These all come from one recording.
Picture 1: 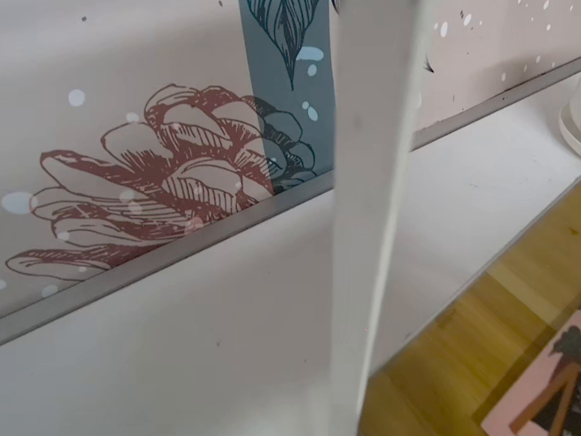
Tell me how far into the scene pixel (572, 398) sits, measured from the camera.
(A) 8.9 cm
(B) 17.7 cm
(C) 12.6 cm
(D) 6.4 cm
C

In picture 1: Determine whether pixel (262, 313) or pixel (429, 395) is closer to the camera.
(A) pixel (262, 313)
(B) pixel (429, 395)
B

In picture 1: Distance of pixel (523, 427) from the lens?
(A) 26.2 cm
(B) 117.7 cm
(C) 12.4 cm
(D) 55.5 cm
C

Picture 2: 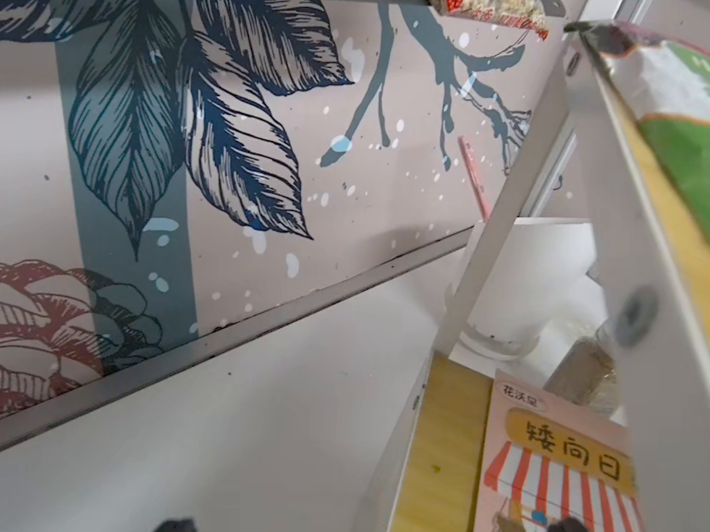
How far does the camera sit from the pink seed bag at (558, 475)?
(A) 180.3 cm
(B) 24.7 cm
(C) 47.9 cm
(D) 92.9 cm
B

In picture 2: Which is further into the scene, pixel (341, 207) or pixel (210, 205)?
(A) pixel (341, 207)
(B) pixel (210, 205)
A

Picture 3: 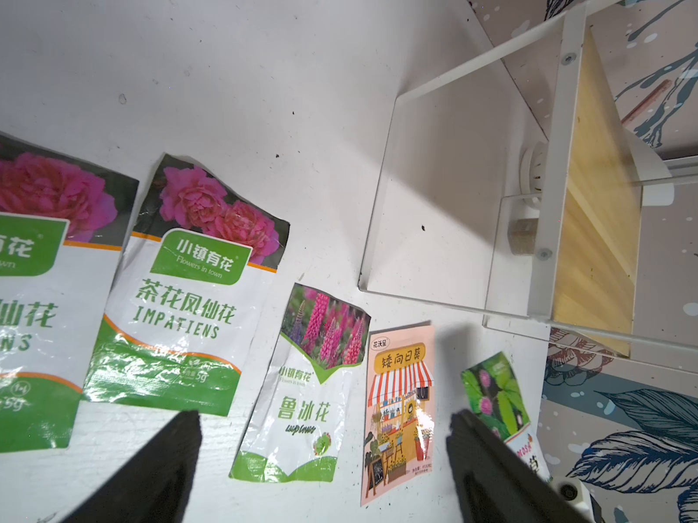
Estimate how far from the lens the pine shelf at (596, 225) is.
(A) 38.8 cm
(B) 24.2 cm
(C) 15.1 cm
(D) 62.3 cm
B

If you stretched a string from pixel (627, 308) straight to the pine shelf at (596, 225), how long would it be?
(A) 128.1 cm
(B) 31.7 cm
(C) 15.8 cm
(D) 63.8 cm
C

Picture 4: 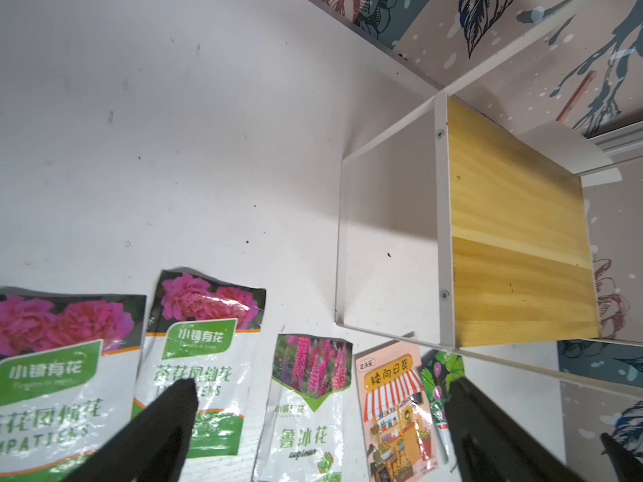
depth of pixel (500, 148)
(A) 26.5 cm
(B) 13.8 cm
A

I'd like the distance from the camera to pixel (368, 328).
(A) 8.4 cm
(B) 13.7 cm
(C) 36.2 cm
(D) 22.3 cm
C

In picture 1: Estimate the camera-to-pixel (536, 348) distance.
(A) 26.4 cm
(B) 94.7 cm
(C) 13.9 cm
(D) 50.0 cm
C

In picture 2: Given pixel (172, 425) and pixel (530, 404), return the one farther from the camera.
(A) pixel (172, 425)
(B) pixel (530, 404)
A

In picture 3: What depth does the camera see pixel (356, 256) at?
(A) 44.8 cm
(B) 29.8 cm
B

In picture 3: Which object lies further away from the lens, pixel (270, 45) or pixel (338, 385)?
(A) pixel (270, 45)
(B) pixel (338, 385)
B

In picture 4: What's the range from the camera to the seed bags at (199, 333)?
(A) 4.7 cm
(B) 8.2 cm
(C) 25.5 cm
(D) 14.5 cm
C

